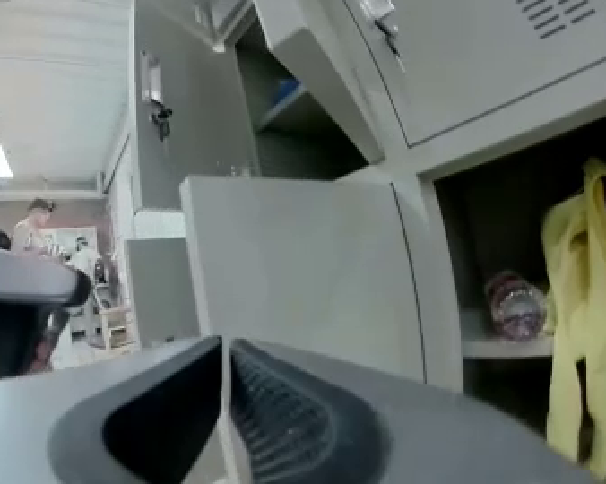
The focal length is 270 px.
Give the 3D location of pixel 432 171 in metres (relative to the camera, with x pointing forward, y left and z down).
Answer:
(0.290, -0.145, -0.074)

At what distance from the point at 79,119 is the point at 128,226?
5.951ft

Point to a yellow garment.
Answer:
(605,289)

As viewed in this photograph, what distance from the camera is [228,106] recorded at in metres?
0.499

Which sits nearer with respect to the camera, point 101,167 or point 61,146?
point 61,146

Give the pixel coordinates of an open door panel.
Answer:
[300, 273]

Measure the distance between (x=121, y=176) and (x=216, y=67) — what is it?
4.079m

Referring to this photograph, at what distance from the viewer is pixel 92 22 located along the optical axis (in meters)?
1.302

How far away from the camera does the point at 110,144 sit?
313.5 centimetres

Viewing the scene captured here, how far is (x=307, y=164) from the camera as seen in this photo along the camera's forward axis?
65.9cm

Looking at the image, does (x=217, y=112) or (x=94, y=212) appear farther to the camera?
(x=94, y=212)

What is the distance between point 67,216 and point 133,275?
4986 millimetres

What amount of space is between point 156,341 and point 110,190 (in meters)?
4.760

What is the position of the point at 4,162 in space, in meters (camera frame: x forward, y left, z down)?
(1.976, 3.599, -0.890)

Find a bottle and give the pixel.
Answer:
(515, 303)

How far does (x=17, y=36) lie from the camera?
3.308 feet

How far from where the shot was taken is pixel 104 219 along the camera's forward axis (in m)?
4.031

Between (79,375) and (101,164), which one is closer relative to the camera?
(79,375)

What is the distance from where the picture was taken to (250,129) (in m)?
0.514

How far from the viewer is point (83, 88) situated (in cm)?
193.7
